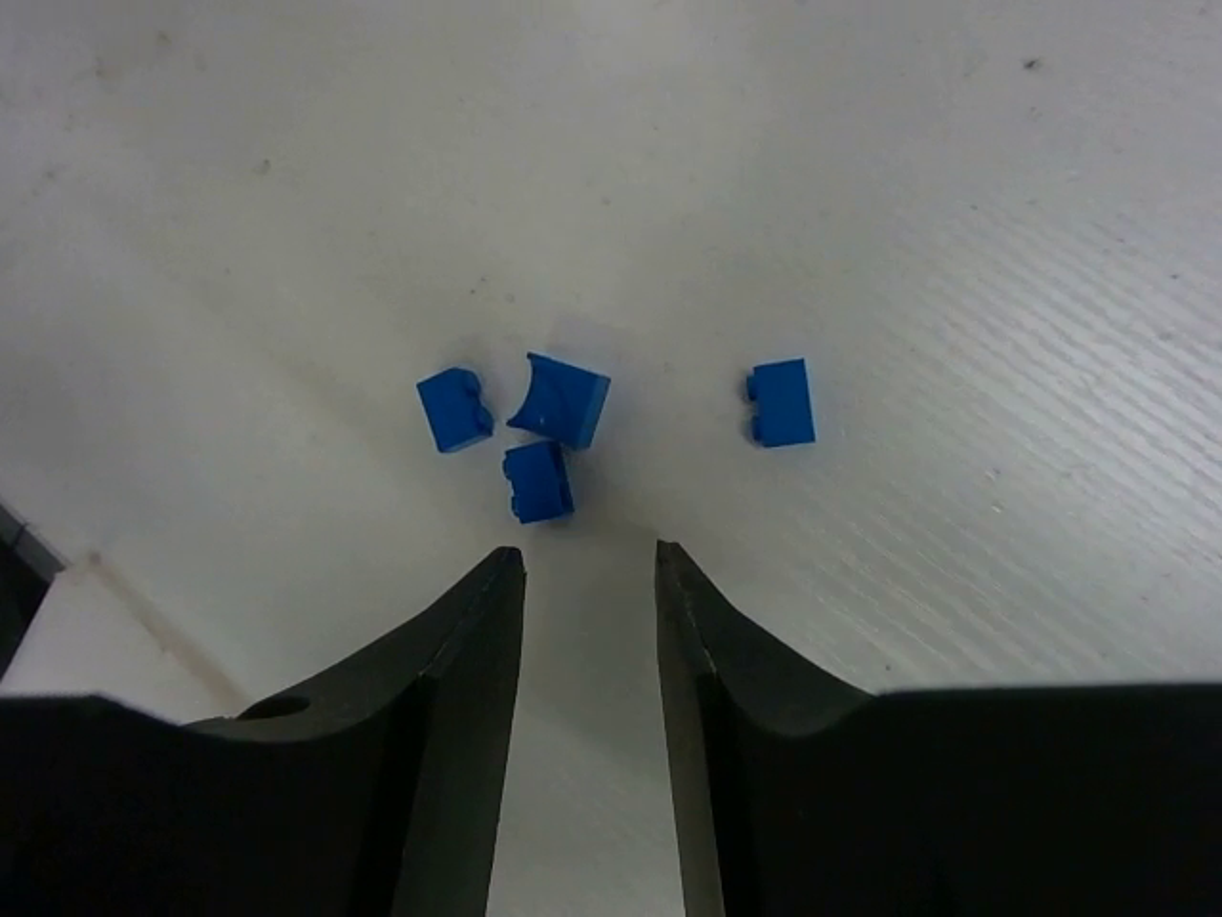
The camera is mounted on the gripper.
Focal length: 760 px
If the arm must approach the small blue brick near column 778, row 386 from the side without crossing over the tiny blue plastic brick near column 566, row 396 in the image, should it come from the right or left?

Right

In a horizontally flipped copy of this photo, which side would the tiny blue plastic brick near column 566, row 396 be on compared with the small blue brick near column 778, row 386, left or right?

Right

